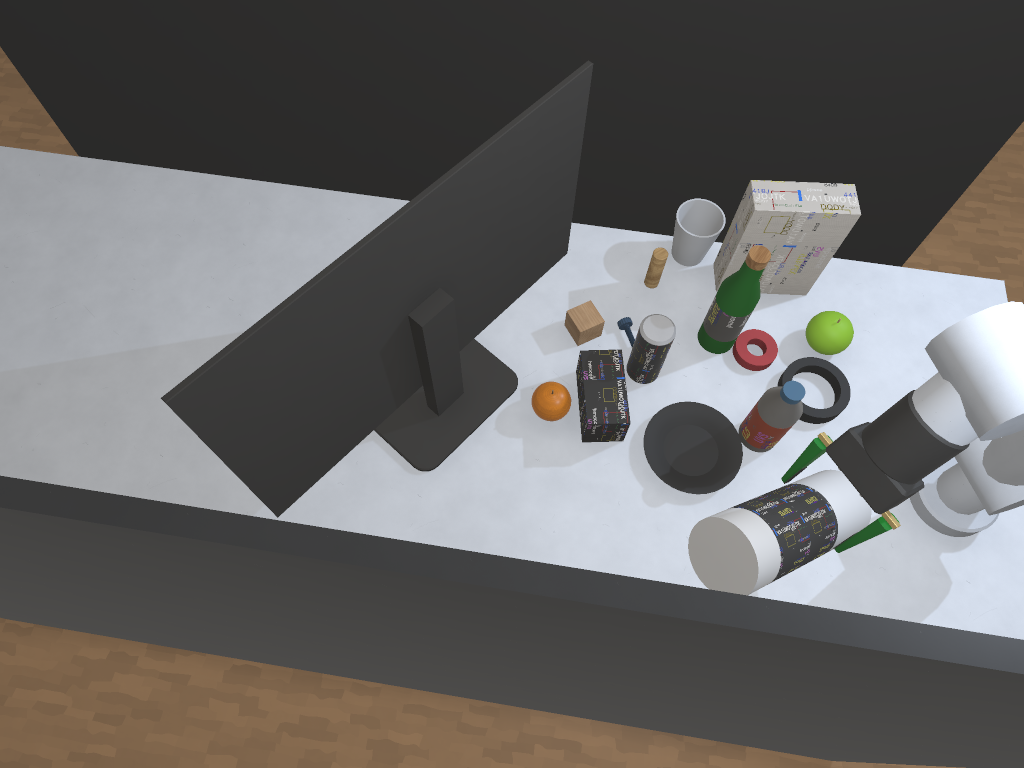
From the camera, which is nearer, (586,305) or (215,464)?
(215,464)

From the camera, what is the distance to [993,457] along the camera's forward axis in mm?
919

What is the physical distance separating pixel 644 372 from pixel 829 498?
0.365 m

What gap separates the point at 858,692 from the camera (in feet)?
1.997

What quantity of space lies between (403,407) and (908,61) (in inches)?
40.21

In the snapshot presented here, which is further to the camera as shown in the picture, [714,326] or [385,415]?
[714,326]

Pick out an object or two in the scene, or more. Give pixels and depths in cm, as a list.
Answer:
- bottle (772,416): 102.5 cm

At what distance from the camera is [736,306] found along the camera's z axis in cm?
107.4

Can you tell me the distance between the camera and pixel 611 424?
106.6 cm

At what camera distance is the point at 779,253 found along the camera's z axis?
1.149 metres

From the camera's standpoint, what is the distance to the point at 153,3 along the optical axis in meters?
1.368

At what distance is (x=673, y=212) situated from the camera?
5.431ft

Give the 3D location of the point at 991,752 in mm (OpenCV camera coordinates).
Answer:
(586, 450, 896)

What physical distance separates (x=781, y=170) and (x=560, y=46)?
1.720ft

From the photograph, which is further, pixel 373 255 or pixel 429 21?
pixel 429 21

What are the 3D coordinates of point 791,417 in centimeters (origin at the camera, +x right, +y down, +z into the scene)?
(38.8, 4.7, 101.8)

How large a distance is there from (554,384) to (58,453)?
0.756 metres

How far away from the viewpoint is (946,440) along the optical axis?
70.2 cm
